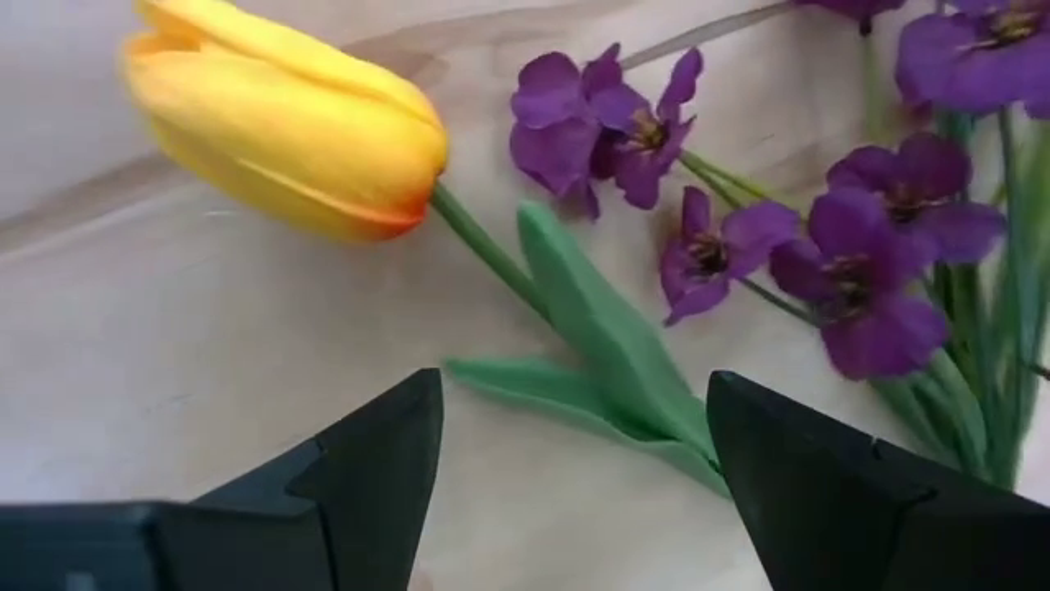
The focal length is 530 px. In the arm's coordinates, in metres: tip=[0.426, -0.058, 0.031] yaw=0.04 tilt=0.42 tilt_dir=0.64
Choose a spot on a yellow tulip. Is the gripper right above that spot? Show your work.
Yellow tulip: at (301, 128)
Where the gripper would land: (550, 376)
Gap right in the image ~ -0.050 m
Gap up in the image ~ 0.047 m
Image right, in the arm's axes = (cos(yaw), sin(yaw)) = (cos(0.04), sin(0.04)) = (0.999, 0.040)
Image up, in the arm's axes = (-sin(yaw), cos(yaw)) = (-0.040, 0.999)
Move = gap right * image right + gap up * image up = -0.050 * (0.999, 0.040) + 0.047 * (-0.040, 0.999) = (-0.052, 0.045) m
Target = tip + move = (0.426, -0.058) + (-0.052, 0.045) = (0.374, -0.013) m
Length of the move = sqrt((-0.052)**2 + 0.045**2) = 0.069 m
Lined up (within 0.02 m)? 0.069 >= 0.02, so no
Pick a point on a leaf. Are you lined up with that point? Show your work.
Leaf: at (602, 327)
Where the gripper would land: (550, 376)
Gap right in the image ~ 0.009 m
Gap up in the image ~ 0.012 m
Image right, in the arm's axes = (cos(yaw), sin(yaw)) = (cos(0.04), sin(0.04)) = (0.999, 0.040)
Image up, in the arm's axes = (-sin(yaw), cos(yaw)) = (-0.040, 0.999)
Move = gap right * image right + gap up * image up = 0.009 * (0.999, 0.040) + 0.012 * (-0.040, 0.999) = (0.009, 0.012) m
Target = tip + move = (0.426, -0.058) + (0.009, 0.012) = (0.435, -0.046) m
Length of the move = sqrt(0.009**2 + 0.012**2) = 0.015 m
Lined up (within 0.02 m)? 0.015 < 0.02, so yes
